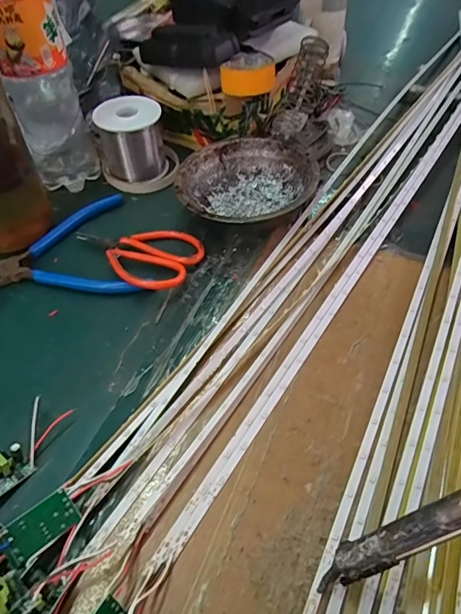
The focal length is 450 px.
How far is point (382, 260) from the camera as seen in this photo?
38.7cm

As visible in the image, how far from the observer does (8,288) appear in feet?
1.24

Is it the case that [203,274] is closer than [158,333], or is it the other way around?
[158,333]

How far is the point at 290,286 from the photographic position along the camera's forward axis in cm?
36.9

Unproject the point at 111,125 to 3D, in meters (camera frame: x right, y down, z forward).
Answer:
(-0.115, -0.175, 0.436)

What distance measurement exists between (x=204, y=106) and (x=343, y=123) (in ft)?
0.54

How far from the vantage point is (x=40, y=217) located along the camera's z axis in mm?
430

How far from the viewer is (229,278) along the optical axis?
384 millimetres

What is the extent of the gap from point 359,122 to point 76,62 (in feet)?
1.12

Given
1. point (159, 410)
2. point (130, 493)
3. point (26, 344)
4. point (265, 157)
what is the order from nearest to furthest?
point (130, 493)
point (159, 410)
point (26, 344)
point (265, 157)

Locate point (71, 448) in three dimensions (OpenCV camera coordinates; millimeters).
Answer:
(-101, 90, 289)

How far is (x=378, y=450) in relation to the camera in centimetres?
27.7

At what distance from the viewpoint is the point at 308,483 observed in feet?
0.87

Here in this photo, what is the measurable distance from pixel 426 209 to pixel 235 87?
0.23 meters

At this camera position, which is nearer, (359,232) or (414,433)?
(414,433)

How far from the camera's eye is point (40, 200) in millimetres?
423

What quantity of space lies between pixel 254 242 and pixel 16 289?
20.7 cm

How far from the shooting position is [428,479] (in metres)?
0.26

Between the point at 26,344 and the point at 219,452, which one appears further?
the point at 26,344

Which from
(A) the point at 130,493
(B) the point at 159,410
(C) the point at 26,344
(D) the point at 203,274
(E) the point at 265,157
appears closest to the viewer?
(A) the point at 130,493

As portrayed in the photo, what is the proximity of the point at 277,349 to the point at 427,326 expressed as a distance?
0.382 feet

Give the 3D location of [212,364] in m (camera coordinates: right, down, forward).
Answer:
(-0.013, 0.041, 0.318)

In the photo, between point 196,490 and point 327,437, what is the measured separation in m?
0.09
